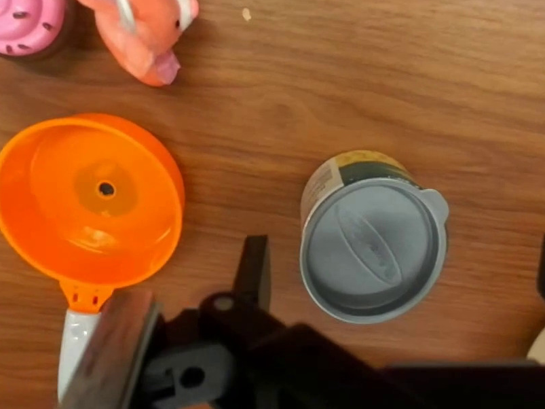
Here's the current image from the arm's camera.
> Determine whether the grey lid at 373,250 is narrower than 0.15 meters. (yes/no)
yes
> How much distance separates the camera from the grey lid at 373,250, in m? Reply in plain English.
Approximately 0.229 meters.
